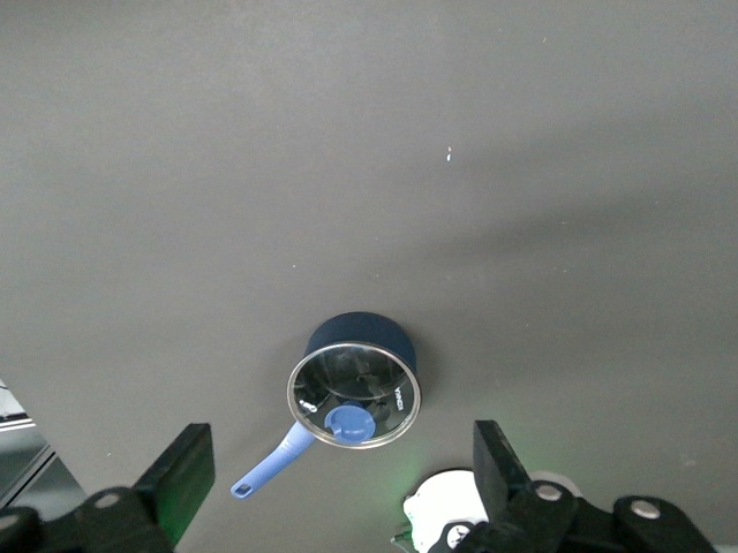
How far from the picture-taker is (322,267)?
0.592 meters

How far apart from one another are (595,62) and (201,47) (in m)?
0.422

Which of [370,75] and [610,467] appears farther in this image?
[610,467]

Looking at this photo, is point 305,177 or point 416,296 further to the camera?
point 416,296

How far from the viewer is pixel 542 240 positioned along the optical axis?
1.819 ft

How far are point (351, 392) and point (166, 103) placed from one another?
41.7 cm

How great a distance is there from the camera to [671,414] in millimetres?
659

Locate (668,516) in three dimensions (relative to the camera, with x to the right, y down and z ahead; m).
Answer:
(0.063, 0.050, 0.094)

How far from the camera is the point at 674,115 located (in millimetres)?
482

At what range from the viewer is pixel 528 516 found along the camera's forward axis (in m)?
0.097

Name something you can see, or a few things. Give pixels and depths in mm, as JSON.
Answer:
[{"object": "blue saucepan", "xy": [352, 392], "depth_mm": 590}]

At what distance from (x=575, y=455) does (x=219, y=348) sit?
1.906 feet

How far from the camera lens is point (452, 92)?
486mm

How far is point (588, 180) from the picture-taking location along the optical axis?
0.518 metres

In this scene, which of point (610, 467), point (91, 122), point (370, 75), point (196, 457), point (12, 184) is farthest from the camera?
point (610, 467)

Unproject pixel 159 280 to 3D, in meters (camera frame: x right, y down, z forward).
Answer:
(-0.295, -0.001, 0.616)

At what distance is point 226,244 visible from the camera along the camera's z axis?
585mm

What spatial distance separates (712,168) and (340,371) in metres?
0.503
